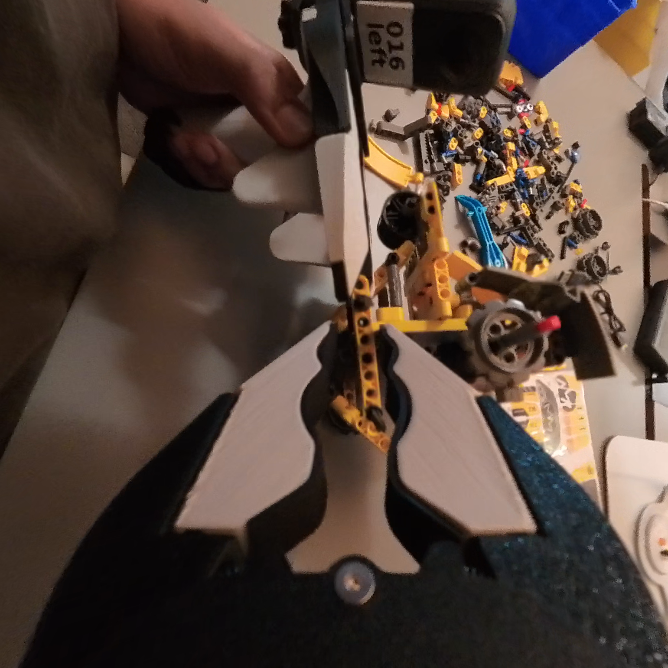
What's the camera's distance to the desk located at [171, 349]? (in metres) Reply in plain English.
The desk located at [171, 349] sits about 0.229 m away.
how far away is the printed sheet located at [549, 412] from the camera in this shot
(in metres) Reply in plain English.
Close to 0.338 m.
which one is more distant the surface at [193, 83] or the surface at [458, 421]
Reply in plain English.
The surface at [193, 83] is further away.
